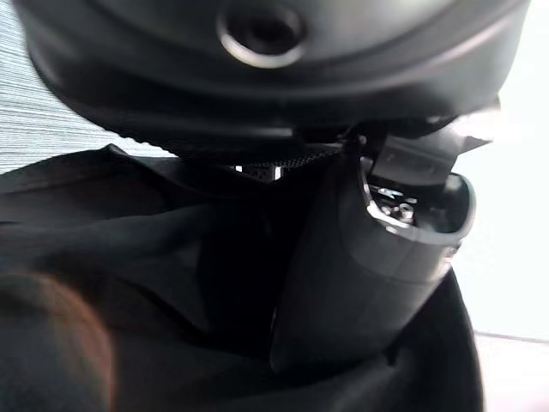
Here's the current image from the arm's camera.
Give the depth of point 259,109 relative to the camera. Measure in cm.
Around 5.6 centimetres.
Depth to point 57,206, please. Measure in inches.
Roughly 5.9 inches.
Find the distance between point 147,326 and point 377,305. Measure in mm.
About 79 millimetres, straight-line.
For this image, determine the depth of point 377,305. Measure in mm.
The camera is 68 millimetres from point 377,305.
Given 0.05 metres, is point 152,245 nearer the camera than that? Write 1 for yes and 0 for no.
0
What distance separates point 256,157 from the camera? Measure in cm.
Looks like 9.2 centimetres.
